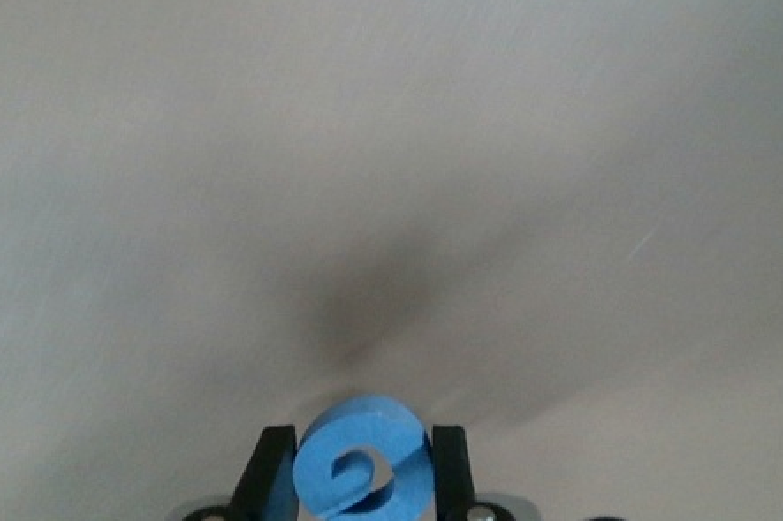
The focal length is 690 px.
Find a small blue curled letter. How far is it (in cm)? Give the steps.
Position in the image: (361, 475)
Opposite edges: (301, 503), (429, 439)
Size in the image = sqrt((429 - 301)^2 + (503 - 439)^2) = 143 px
Real size ≈ 3.1 cm
Distance = focal length * real size / size in the image = 690 * 3.1 / 143 = 15.0 cm
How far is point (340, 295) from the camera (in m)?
0.17
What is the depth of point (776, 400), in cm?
18.6
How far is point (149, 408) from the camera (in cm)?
17.9
